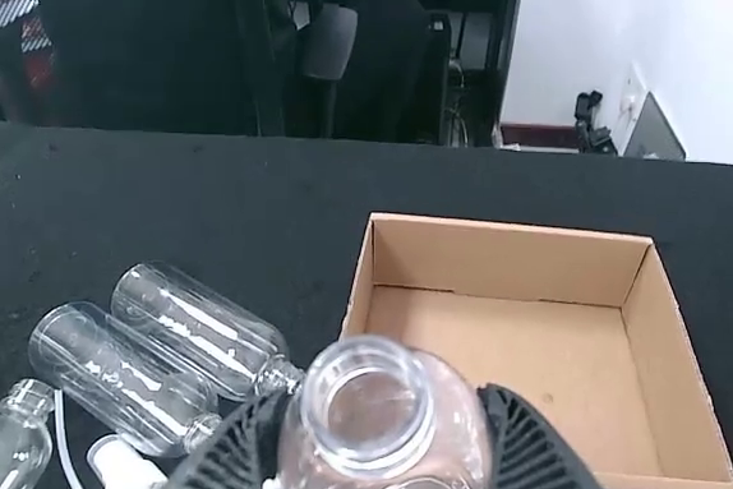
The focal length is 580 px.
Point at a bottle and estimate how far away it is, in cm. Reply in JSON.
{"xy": [27, 407], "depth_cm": 26.1}
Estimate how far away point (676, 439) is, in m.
0.248
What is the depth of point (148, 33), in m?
0.741
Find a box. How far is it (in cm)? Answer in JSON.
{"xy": [557, 315], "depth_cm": 31.7}
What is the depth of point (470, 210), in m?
0.379
